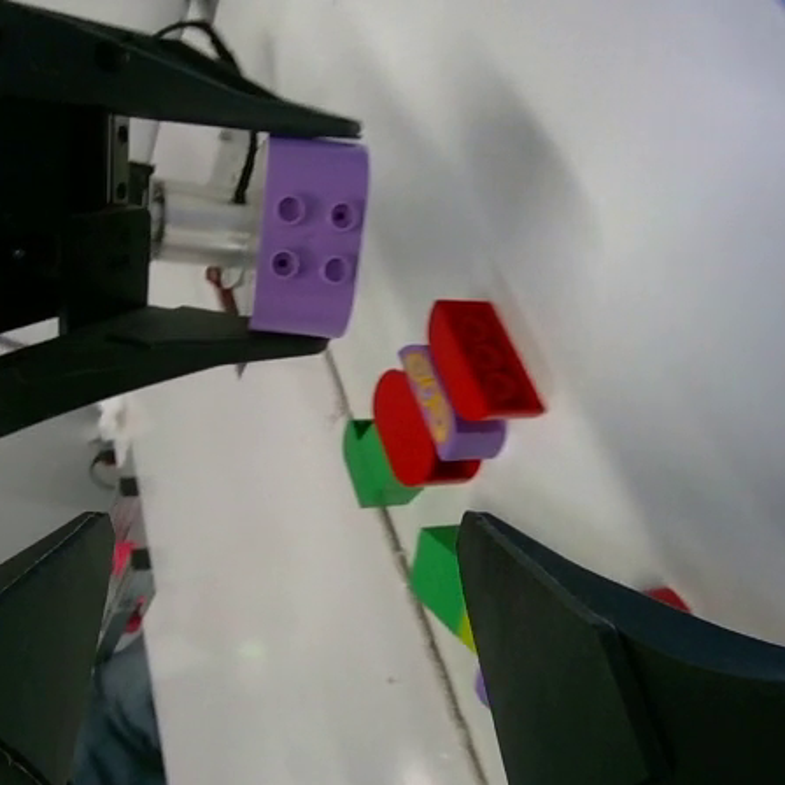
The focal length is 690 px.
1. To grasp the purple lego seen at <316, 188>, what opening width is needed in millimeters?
around 31 mm
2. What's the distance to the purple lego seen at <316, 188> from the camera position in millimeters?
around 208 mm
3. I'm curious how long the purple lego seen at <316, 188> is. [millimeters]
around 59 mm
